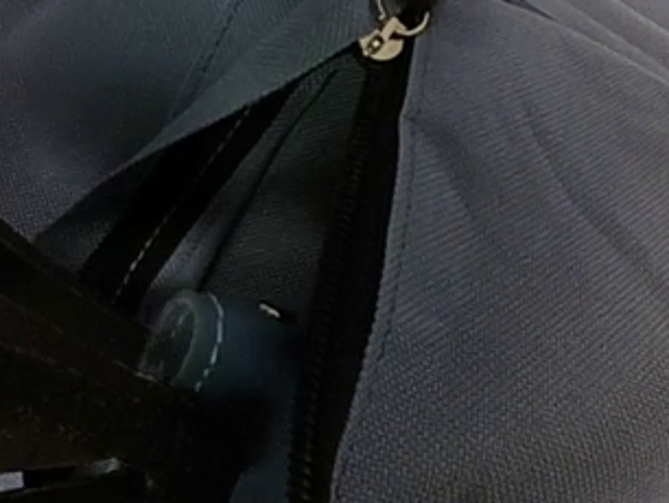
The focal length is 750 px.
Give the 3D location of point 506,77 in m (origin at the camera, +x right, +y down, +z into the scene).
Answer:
(0.033, -0.033, 0.138)

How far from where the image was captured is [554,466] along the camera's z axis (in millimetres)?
117

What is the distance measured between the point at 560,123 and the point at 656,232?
0.092 ft

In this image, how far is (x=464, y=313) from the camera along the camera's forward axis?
12.1cm

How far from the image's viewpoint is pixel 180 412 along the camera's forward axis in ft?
0.353

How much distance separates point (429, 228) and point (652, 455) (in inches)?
2.24

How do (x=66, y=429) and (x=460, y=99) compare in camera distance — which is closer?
(x=66, y=429)

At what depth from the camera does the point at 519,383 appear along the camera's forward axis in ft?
0.390

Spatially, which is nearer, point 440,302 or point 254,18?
point 440,302

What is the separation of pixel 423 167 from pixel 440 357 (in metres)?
0.033

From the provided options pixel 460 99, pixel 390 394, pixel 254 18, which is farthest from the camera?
pixel 254 18

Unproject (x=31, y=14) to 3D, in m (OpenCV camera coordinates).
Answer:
(-0.074, -0.057, 0.166)

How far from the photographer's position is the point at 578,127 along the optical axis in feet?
0.452

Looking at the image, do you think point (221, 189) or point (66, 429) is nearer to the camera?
point (66, 429)

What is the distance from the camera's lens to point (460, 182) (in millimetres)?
128

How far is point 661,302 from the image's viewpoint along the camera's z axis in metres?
0.130

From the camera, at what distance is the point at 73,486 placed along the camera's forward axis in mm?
104

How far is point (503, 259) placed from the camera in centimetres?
12.5

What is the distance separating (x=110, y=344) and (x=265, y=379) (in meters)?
0.026

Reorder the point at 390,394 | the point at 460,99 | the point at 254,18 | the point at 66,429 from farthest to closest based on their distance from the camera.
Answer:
the point at 254,18, the point at 460,99, the point at 390,394, the point at 66,429

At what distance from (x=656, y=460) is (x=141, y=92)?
129 millimetres

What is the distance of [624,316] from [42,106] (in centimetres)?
13.2

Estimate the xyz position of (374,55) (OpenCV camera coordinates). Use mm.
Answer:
(8, -37, 139)
